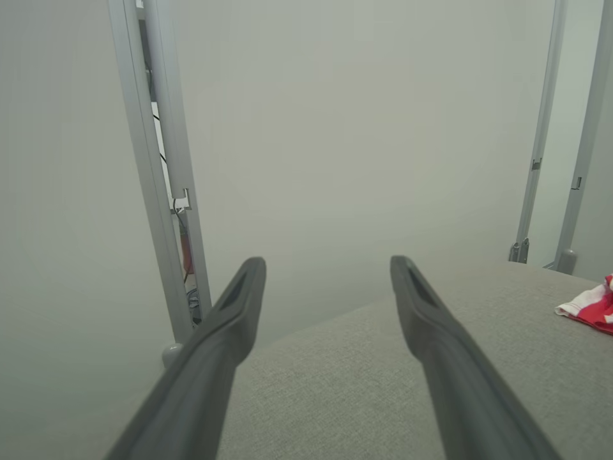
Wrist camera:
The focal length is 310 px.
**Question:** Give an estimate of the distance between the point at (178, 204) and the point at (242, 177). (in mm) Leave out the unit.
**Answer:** 113

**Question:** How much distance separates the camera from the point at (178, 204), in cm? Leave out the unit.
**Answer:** 52.6

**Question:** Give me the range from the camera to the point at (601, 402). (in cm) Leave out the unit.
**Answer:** 21.9

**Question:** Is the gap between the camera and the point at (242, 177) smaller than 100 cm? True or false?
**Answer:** true

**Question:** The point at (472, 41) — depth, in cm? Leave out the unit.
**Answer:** 70.7

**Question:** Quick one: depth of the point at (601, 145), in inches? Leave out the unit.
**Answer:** 28.9

